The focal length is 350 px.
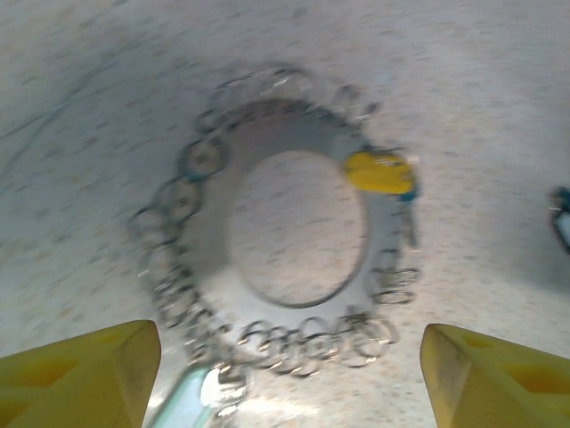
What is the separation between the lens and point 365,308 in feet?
0.683

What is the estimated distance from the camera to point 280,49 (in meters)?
0.193

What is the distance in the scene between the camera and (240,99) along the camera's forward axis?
183 millimetres

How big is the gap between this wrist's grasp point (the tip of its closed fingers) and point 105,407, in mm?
45

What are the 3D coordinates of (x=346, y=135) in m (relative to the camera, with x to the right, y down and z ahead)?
(0.037, -0.046, 0.207)

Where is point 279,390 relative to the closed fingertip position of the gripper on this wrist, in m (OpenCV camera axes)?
(-0.004, 0.060, 0.092)

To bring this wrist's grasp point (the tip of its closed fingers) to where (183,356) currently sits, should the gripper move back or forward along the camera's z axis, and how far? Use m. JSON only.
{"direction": "forward", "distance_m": 0.073}

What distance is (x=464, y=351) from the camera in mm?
72

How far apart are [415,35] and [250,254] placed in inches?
7.23

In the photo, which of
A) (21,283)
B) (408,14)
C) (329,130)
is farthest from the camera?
(408,14)

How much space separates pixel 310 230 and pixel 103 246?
0.104 meters

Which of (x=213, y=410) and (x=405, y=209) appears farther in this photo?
(x=405, y=209)

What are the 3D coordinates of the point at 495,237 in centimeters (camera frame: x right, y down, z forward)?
(15.6, 1.8, 25.5)

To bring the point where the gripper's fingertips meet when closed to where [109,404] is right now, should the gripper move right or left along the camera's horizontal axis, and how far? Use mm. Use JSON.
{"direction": "left", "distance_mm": 37}

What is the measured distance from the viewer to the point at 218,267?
174 mm

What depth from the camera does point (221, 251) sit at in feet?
0.575

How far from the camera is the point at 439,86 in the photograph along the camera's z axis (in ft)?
0.782

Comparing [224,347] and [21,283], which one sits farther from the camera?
[224,347]

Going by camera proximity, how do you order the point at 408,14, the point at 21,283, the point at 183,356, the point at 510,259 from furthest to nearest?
the point at 510,259
the point at 408,14
the point at 183,356
the point at 21,283

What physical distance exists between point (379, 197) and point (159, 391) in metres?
0.160

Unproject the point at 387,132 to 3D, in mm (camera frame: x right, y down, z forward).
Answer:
(65, -51, 220)

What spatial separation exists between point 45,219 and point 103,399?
108mm

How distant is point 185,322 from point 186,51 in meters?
0.134

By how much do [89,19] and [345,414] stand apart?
24.4 cm

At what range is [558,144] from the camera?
0.290m

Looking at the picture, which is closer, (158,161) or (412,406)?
(158,161)

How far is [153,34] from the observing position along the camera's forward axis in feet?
0.546
